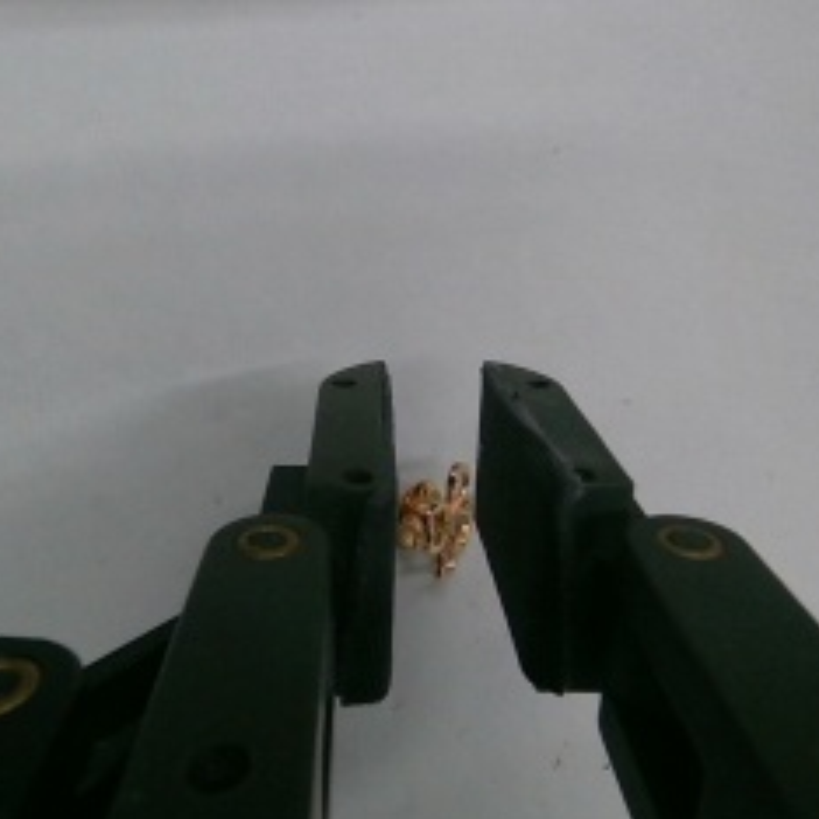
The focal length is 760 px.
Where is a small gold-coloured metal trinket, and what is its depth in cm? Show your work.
Position in the image: (435, 516)
Endpoints: (435, 484), (435, 575)
Size in the image = 575 - 484 = 91 px
Real size: about 1.6 cm
Depth = focal length * real size / size in the image = 760 * 1.6 / 91 = 13.4 cm
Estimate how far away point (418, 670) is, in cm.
12.3
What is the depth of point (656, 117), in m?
0.166
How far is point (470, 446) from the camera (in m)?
0.135
